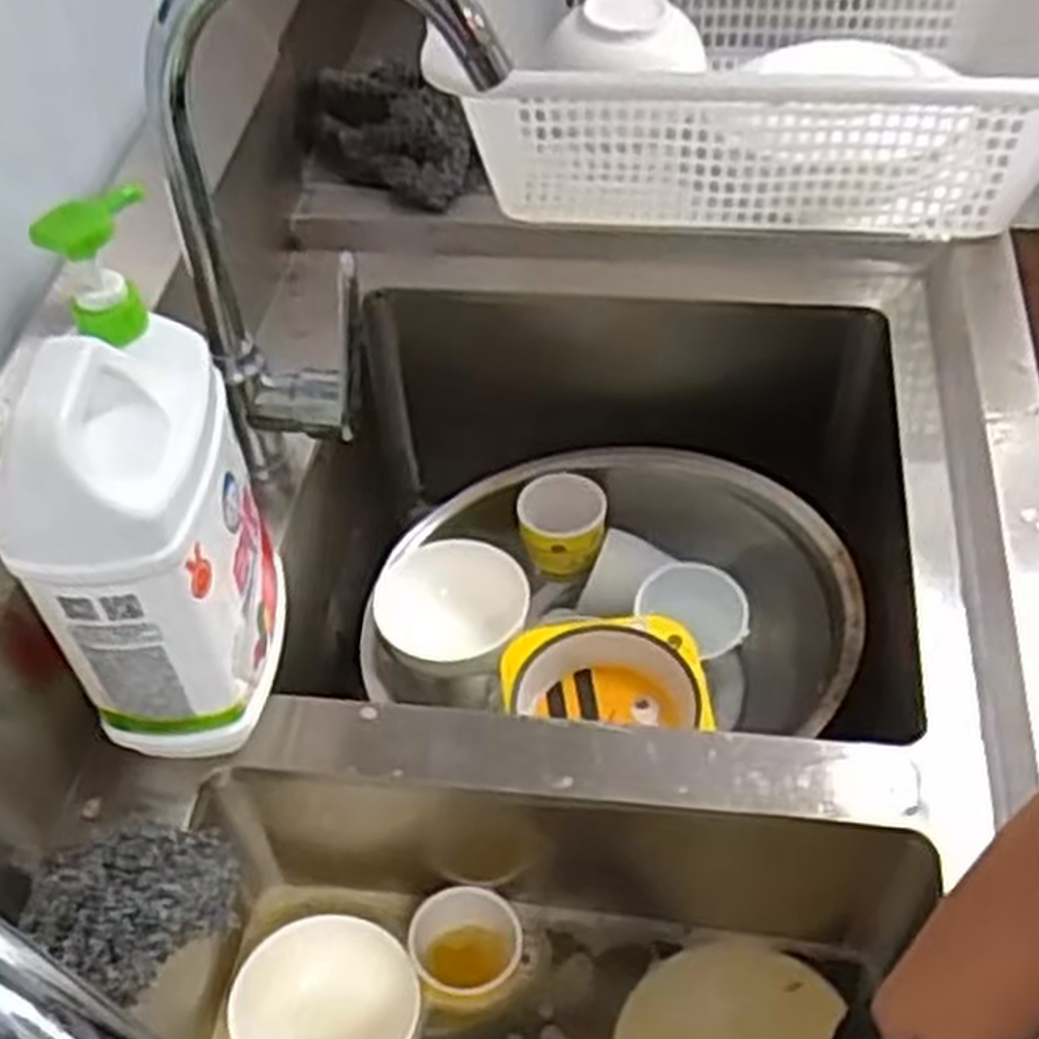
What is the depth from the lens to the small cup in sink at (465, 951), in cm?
75.2
